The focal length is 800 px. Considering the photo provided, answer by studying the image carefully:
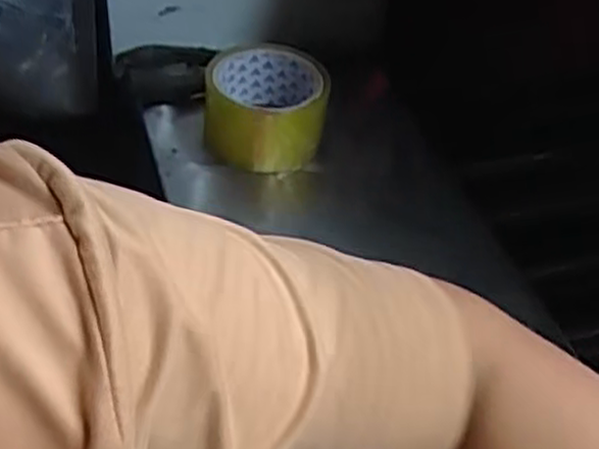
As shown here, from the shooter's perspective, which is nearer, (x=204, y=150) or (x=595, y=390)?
(x=595, y=390)

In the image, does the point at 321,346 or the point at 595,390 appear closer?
the point at 321,346

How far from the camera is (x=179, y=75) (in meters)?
0.688

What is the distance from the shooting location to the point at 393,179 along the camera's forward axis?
0.757 metres

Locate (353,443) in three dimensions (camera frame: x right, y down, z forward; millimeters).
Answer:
(19, 78, 284)

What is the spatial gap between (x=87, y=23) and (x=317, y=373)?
17.28 inches

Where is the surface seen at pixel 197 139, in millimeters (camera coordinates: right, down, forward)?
(-83, -69, 648)

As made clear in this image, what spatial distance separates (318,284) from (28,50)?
0.377 meters

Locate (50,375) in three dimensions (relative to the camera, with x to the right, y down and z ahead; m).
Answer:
(-0.063, 0.038, 0.202)

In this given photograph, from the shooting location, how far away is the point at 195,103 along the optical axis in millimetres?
645

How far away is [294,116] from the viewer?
570 millimetres

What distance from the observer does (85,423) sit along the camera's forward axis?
0.206 metres

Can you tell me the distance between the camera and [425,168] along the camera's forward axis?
29.89 inches

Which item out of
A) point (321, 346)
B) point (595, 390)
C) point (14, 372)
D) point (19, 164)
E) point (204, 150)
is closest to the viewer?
point (14, 372)

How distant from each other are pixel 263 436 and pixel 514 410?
0.113 metres

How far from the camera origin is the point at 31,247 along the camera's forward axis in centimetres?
20.8

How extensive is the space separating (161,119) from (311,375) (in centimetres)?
42.0

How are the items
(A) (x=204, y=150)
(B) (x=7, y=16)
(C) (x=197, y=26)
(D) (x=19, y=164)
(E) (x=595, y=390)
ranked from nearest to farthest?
(D) (x=19, y=164), (E) (x=595, y=390), (B) (x=7, y=16), (A) (x=204, y=150), (C) (x=197, y=26)

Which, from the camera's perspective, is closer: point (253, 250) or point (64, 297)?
point (64, 297)

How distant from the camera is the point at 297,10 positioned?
2.559 feet

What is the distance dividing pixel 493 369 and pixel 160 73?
0.443 meters

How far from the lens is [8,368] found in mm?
195

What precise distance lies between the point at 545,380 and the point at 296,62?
0.377 meters
